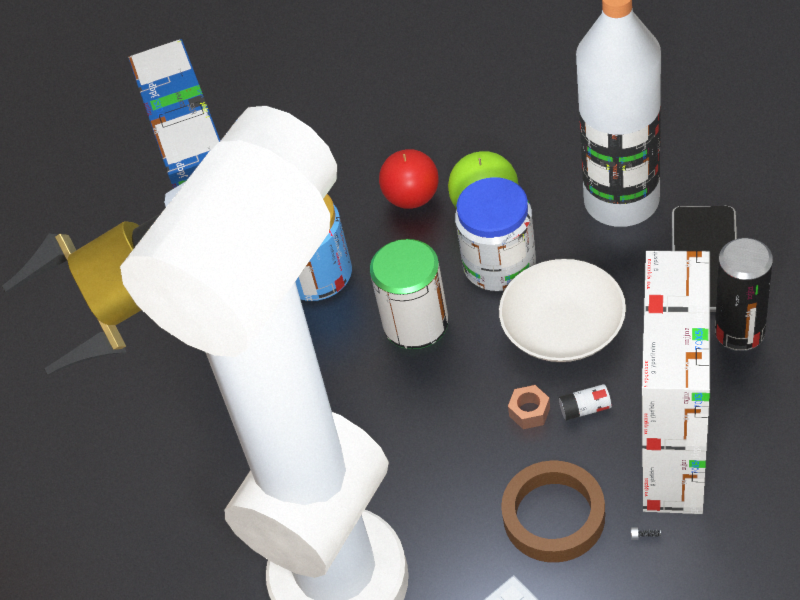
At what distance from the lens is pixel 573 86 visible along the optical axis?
1884 millimetres

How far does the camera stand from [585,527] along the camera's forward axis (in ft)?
4.878

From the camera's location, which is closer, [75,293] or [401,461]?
[401,461]

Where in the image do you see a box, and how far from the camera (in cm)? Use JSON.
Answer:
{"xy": [675, 381], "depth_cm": 133.6}

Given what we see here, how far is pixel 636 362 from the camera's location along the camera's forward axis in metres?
1.624

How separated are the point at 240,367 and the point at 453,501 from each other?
1.562ft

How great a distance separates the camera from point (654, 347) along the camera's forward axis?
1.361 m

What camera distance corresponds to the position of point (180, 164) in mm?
1505

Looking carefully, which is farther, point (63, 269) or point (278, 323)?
point (63, 269)

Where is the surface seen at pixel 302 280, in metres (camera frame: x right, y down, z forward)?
(-0.110, -0.022, 1.697)

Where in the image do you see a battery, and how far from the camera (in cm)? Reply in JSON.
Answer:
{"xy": [585, 402], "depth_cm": 157.4}

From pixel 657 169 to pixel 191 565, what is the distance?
0.672 meters

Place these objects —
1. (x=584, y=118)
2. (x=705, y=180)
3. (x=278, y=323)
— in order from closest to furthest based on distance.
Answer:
(x=278, y=323) < (x=584, y=118) < (x=705, y=180)

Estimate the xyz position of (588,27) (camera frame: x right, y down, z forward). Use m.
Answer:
(0.243, -0.351, 1.943)

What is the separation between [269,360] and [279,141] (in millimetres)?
266

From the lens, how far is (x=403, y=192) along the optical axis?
1753mm

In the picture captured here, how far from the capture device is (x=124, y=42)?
80.46 inches

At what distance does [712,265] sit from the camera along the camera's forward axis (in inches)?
66.08

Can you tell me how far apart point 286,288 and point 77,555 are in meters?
0.620
